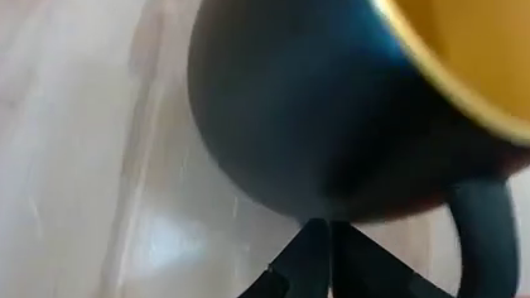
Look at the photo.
Prompt: how much left or right till im lined up with the handle seen at column 490, row 244
Measure in inches.
Response: Right 1.2 inches.

